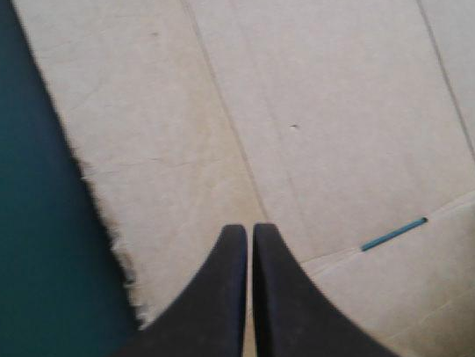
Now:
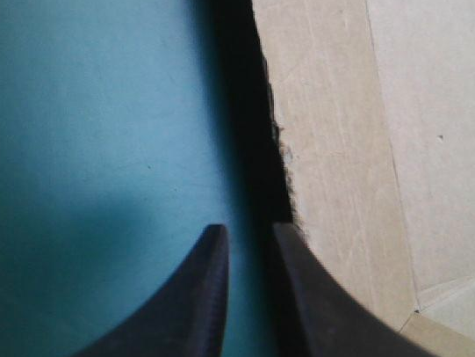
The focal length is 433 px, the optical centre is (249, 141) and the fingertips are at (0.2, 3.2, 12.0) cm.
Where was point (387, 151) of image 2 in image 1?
[232, 148]
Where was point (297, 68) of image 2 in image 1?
[94, 94]
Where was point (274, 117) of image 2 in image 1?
[67, 140]
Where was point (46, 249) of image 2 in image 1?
out of view
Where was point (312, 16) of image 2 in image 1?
[113, 45]
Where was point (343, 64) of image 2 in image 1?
[159, 80]
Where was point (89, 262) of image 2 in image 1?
out of view
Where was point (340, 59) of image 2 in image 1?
[154, 76]
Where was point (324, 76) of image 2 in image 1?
[132, 95]
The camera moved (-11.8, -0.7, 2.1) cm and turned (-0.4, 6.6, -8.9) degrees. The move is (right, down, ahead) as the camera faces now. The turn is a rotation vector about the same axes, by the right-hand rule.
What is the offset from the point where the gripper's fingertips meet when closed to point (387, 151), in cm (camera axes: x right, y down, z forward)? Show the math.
Same point in image 1: (232, 148)
Lens distortion: small
With the camera's turn undone = (232, 148) rotated by (0.4, -6.6, 8.9) degrees = (181, 138)
Disparity in x = 181 - 387 = -206 px
Pixels from centre = 181 - 249 = -68 px
Depth = (focal length * move right - pixels from centre * move ahead) / disparity = (433 * (-11.8) - (-68) * 2.1) / (-206) = (-5109.4 - (-142.8)) / (-206) = -4966.6 / (-206) = 24.1 cm
Right of the camera = (x - centre x) * depth / focal length = (387 - 249) * 24.1 / 433 = 7.7 cm
Down from the camera = (y - centre y) * depth / focal length = (151 - 141) * 24.1 / 433 = 0.6 cm
From the fingertips = (right, down, depth) - fingertips = (7.7, 0.6, 24.1) - (0.2, 3.2, 12.0) = (7.5, -2.6, 12.1) cm
Would closing now pinch that exact spot? no
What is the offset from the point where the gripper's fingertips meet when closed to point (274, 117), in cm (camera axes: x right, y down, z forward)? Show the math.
Same point in image 1: (67, 140)
Lens distortion: small
With the camera's turn undone = (67, 140) rotated by (0.4, -6.6, 8.9) degrees = (8, 103)
Disparity in x = 8 - 274 = -266 px
Pixels from centre = 8 - 249 = -241 px
Depth = (focal length * move right - pixels from centre * move ahead) / disparity = (433 * (-11.8) - (-241) * 2.1) / (-266) = (-5109.4 - (-506.1)) / (-266) = -4603.3 / (-266) = 17.3 cm
Right of the camera = (x - centre x) * depth / focal length = (274 - 249) * 17.3 / 433 = 1.0 cm
Down from the camera = (y - centre y) * depth / focal length = (117 - 141) * 17.3 / 433 = -1.0 cm
From the fingertips = (right, down, depth) - fingertips = (1.0, -1.0, 17.3) - (0.2, 3.2, 12.0) = (0.8, -4.2, 5.3) cm
Would closing now pinch that exact spot? no
